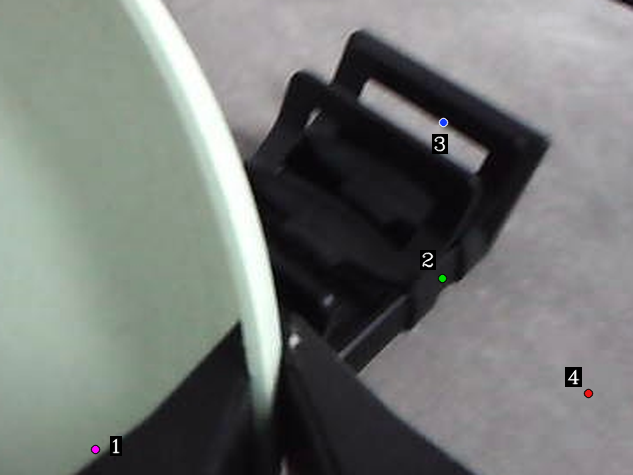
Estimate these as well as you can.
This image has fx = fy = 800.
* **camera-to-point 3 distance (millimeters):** 408
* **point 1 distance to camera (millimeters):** 167
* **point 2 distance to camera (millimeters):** 401
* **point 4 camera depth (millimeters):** 387
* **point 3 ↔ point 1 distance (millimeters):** 284
